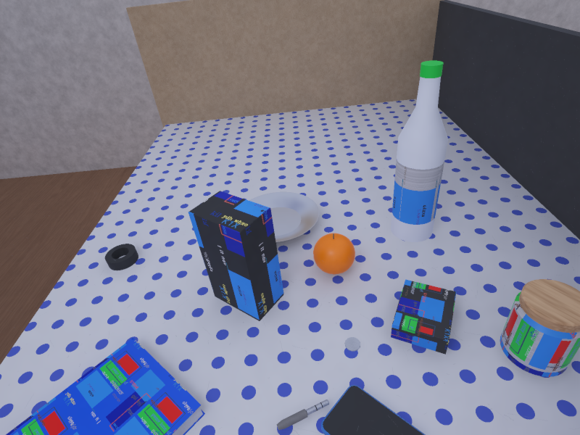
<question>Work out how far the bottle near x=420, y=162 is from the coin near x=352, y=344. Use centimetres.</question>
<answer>About 29.6 cm.</answer>
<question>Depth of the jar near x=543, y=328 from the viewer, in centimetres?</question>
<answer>It's roughly 40.1 cm from the lens.</answer>
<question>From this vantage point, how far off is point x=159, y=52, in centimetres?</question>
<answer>Its depth is about 116.3 cm.</answer>
